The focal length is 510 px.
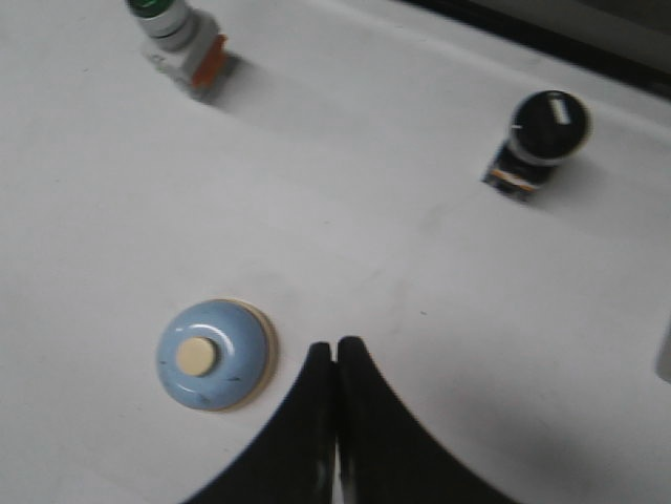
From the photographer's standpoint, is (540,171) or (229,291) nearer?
(540,171)

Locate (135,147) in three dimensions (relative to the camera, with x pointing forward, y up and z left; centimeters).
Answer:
(33.0, 5.9, 12.5)

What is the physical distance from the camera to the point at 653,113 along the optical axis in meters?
0.309

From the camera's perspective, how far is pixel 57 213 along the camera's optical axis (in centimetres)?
32.5

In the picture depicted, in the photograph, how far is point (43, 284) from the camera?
1.037ft

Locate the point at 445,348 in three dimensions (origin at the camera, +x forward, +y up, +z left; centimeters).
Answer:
(29.2, -6.1, -6.4)

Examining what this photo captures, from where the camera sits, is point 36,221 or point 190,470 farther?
point 36,221

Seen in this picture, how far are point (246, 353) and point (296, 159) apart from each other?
12.3cm

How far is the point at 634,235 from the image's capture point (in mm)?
296

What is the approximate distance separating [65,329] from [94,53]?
0.180 metres

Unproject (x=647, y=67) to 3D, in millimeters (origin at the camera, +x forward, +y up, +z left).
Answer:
(309, 102, -187)

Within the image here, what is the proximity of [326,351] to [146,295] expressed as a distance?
23.1cm

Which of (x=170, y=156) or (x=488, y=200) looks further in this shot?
(x=170, y=156)

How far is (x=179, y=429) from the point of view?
29.3cm

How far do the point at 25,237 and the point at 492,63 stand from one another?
0.309 metres

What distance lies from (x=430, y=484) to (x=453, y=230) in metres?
0.251

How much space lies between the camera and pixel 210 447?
290mm

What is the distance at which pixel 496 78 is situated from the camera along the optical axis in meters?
0.320

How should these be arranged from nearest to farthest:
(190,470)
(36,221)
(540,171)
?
1. (540,171)
2. (190,470)
3. (36,221)

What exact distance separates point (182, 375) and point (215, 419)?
4.5 centimetres

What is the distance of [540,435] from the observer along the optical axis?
0.279 metres

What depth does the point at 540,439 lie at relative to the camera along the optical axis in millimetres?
279

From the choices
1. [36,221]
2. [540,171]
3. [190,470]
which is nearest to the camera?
[540,171]
